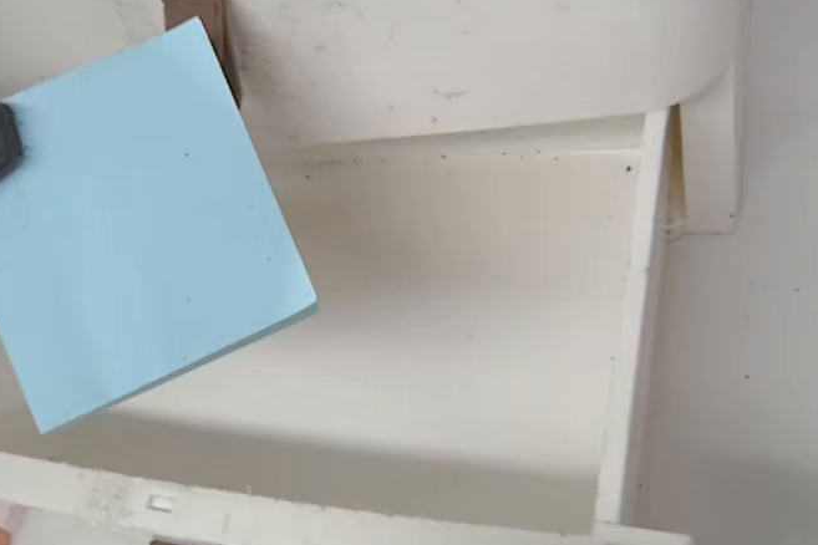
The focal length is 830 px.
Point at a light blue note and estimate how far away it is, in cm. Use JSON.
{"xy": [131, 245], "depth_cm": 21.4}
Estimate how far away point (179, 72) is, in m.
0.217
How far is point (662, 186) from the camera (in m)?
0.235
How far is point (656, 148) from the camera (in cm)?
22.7
